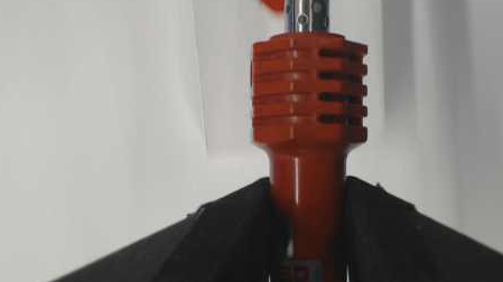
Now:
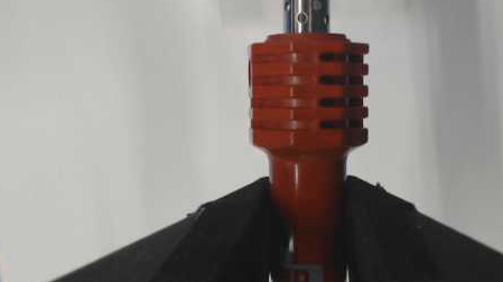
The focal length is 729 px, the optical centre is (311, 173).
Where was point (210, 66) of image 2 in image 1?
[200, 196]
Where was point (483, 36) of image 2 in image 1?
[460, 170]
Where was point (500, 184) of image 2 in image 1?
out of view
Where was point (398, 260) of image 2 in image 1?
on the gripper
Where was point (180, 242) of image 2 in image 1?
on the gripper
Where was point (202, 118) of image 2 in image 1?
hidden
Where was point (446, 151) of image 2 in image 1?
hidden
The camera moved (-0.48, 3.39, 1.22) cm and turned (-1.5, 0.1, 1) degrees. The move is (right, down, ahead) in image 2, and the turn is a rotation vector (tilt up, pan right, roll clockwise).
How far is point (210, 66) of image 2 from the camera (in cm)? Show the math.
In image 1: (200, 196)
Lens distortion: small
Corrected for the turn = (200, 196) rotated by (1.5, -0.1, -1) degrees = (199, 179)
Shift in y = 179 − 66 = 113 px
Pixels from centre = 179 − 173 = 6 px
Depth = (focal length × move down − pixels from centre × move ahead) / shift = (729 × 3.39 − 6 × 1.22) / 113 = (2471.31 − 7.32) / 113 = 2463.99 / 113 = 21.8 cm
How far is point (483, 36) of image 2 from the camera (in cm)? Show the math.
In image 1: (460, 170)
Lens distortion: small
Corrected for the turn = (460, 170) rotated by (1.5, -0.1, -1) degrees = (459, 148)
Shift in y = 148 − 36 = 112 px
Pixels from centre = 148 − 173 = -25 px
Depth = (focal length × move down − pixels from centre × move ahead) / shift = (729 × 3.39 − (-25) × 1.22) / 112 = (2471.31 − (-30.5)) / 112 = 2501.81 / 112 = 22.3 cm
